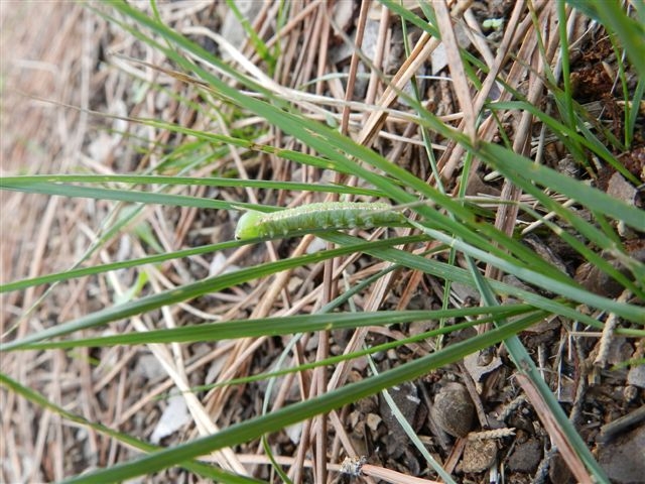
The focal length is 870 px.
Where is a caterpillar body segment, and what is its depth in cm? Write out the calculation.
Pixel: (317, 218)
Edges: (237, 226), (400, 214)
Span in the image = sqrt((400 - 237)**2 + (226 - 214)**2) = 163 px
Actual span ~ 3.1 cm
Distance = focal length * actual span / span in the image = 870 * 3.1 / 163 = 16.5 cm
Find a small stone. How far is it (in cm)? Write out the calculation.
Pixel: (454, 409)
Edges: (449, 383), (458, 436)
Span in the image = sqrt((458 - 449)**2 + (436 - 383)**2) = 54 px
Actual span ~ 1.1 cm
Distance = focal length * actual span / span in the image = 870 * 1.1 / 54 = 17.7 cm
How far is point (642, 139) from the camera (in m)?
0.165
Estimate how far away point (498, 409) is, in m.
0.172
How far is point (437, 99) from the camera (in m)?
0.204
